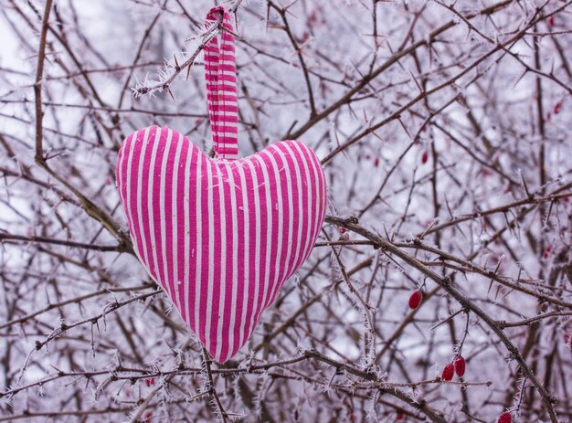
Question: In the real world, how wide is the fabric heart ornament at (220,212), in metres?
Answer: ~0.096 m

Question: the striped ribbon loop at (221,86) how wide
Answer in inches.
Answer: ~0.6 in

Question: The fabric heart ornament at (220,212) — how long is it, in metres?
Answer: ~0.166 m

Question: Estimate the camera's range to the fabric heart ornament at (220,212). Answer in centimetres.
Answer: ~41.5 cm

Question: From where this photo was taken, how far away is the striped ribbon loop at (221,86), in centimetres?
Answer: ~44.3 cm

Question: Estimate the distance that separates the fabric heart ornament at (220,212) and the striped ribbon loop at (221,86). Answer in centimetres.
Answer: ~7.1 cm

